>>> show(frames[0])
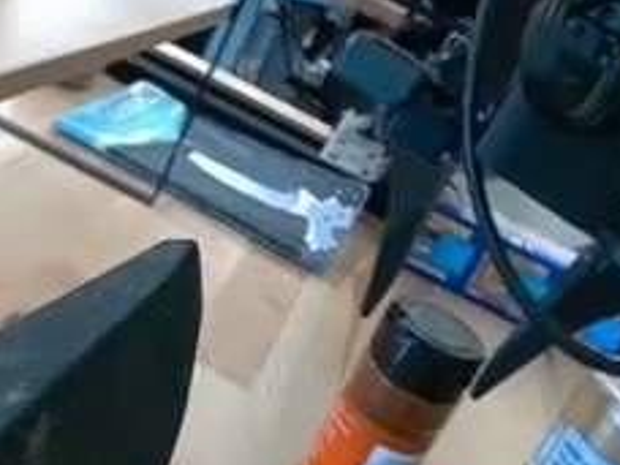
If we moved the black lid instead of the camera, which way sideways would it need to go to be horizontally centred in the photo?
Left
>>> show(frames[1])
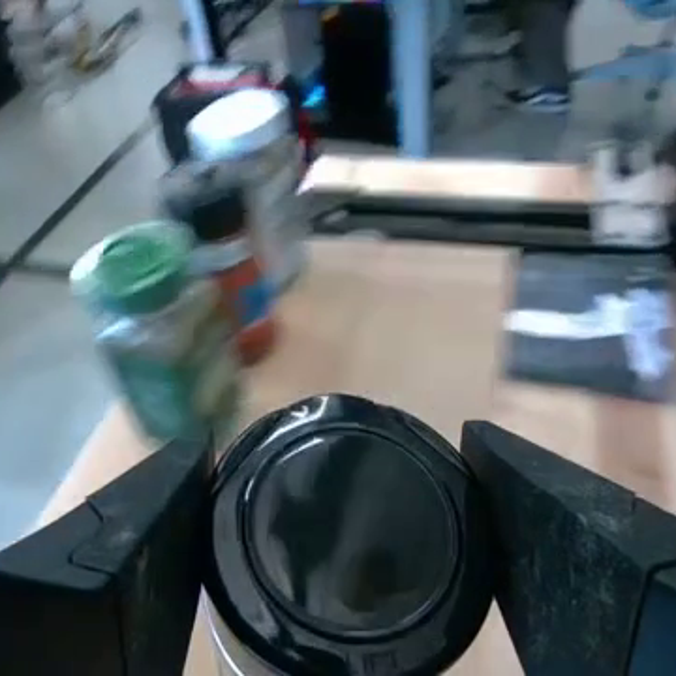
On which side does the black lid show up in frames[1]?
Left
